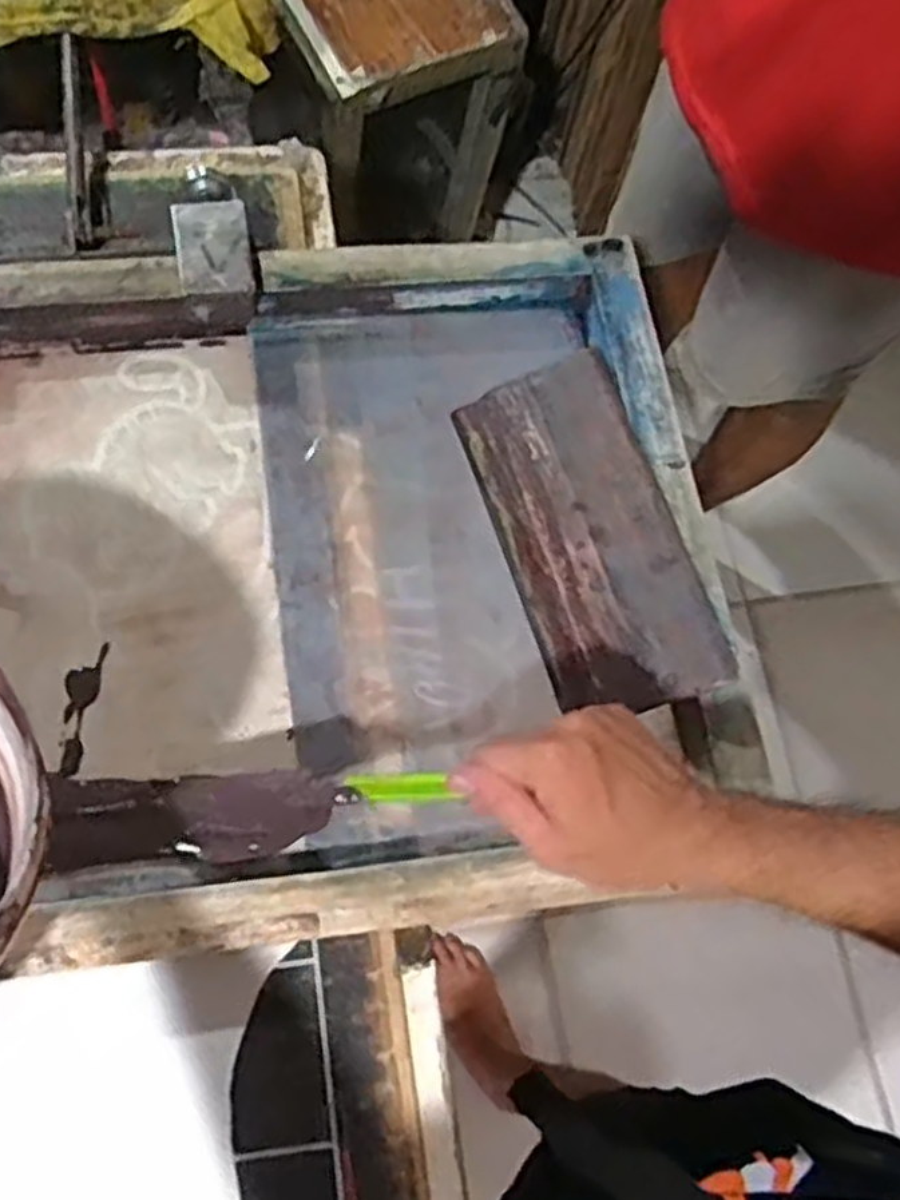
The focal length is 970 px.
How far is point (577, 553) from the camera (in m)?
0.628
